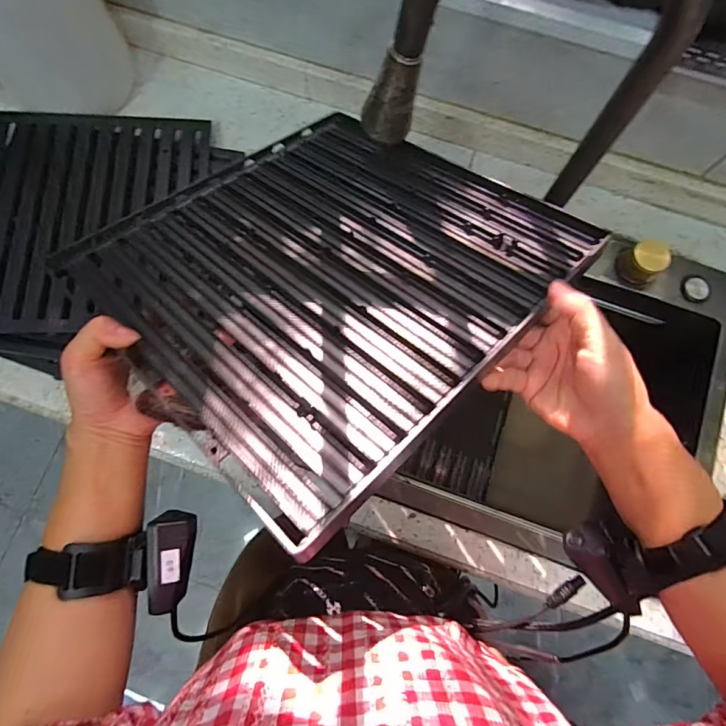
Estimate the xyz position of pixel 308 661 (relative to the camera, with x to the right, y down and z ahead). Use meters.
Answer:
(-0.036, 0.198, 0.284)

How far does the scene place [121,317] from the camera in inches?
13.48

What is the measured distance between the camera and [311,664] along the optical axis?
0.924ft

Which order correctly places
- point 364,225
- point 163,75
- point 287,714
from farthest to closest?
point 163,75, point 364,225, point 287,714

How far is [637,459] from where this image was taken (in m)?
0.293

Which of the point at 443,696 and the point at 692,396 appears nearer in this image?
the point at 443,696

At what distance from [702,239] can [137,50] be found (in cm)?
90.6

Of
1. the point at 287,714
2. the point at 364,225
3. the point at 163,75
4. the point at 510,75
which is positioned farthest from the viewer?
the point at 163,75

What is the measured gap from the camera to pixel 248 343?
12.44 inches

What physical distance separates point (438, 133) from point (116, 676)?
2.381ft

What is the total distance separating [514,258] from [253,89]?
554mm

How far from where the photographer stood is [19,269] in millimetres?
550

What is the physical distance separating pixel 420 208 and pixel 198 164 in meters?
0.390

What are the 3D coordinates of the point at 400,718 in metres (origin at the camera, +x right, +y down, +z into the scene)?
(0.020, 0.194, 0.234)

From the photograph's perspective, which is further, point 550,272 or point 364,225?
point 364,225

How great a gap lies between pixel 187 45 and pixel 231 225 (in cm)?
46.7

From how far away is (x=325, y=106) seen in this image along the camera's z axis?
66.3 centimetres

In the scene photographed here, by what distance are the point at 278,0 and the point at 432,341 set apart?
0.547 meters

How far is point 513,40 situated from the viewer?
0.487 m

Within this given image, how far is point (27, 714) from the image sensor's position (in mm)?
271

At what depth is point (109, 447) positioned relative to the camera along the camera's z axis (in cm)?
32.9

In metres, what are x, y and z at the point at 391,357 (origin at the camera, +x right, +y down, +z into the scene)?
(0.020, -0.004, 0.302)

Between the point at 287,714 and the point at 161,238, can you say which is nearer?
the point at 287,714
